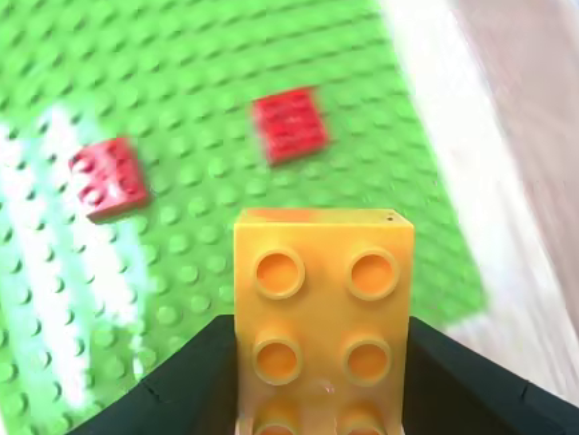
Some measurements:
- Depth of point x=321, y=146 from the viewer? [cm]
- 28.0 centimetres
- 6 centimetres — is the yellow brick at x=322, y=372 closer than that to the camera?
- No
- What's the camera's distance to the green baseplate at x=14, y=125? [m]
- 0.264 metres
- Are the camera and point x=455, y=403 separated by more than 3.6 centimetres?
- Yes
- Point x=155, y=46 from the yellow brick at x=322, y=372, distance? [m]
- 0.240 metres
